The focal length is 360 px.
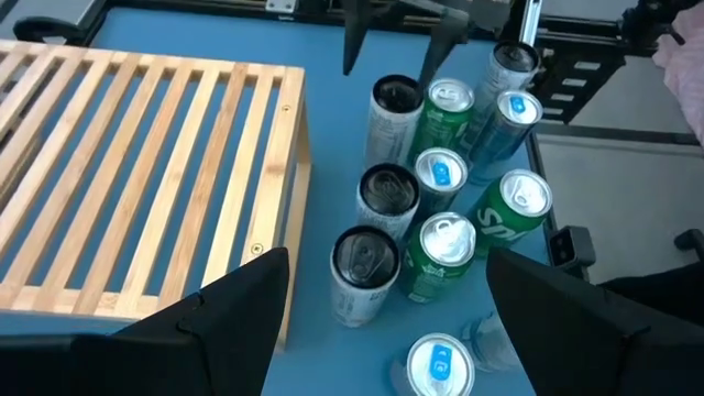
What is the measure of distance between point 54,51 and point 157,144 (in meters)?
0.17

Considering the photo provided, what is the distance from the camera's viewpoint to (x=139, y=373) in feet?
0.14

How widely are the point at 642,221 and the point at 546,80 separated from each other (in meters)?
1.20

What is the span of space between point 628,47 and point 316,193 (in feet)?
2.18

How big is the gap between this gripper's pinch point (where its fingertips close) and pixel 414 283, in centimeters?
27.9

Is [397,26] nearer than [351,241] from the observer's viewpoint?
No

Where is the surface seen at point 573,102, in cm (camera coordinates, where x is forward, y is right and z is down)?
(77.8, 48.1, -21.8)

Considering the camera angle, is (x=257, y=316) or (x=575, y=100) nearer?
(x=257, y=316)

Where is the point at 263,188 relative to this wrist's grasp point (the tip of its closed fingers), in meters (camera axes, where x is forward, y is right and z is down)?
(0.186, -0.087, -0.030)

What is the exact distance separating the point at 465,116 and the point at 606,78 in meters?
0.51

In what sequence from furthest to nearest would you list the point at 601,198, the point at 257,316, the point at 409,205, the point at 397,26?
1. the point at 601,198
2. the point at 397,26
3. the point at 409,205
4. the point at 257,316

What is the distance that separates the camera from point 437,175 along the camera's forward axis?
36.0cm

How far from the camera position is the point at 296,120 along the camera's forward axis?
338 millimetres

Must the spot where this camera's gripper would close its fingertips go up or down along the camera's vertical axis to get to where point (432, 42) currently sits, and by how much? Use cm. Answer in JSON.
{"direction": "up", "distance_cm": 16.8}

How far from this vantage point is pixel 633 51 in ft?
2.23

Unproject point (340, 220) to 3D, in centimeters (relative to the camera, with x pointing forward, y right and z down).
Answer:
(47.7, -2.0, 2.5)

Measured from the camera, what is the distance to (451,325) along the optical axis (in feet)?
1.36

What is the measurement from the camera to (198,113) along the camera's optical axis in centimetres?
32.7

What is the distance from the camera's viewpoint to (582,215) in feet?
4.96

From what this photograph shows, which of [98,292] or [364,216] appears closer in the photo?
[98,292]

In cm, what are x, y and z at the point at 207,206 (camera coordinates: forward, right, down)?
(28.3, -11.8, 0.4)

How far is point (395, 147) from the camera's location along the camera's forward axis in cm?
41.5

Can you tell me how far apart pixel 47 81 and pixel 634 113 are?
7.767 ft

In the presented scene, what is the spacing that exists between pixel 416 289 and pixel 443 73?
415 mm

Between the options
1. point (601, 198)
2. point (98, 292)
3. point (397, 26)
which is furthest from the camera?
point (601, 198)

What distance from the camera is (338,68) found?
624mm

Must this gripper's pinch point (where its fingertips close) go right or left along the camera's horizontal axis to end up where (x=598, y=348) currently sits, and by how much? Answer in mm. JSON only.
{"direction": "right", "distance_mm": 34}
